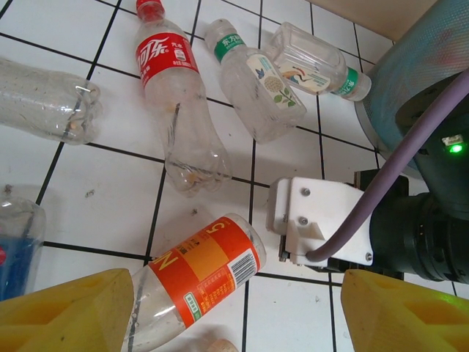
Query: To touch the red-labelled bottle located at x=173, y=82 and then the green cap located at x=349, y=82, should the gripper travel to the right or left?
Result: right
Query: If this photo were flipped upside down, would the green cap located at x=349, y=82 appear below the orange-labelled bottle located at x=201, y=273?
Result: yes
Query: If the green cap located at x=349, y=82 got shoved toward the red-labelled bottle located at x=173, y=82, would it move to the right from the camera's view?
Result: no
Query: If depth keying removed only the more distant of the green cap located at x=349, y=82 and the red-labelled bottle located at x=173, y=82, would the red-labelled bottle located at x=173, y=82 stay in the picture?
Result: yes
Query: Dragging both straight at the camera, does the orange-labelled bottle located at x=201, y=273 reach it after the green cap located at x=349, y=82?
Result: no
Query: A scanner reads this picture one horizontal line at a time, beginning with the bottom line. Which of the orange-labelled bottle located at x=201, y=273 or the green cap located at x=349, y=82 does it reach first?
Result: the orange-labelled bottle
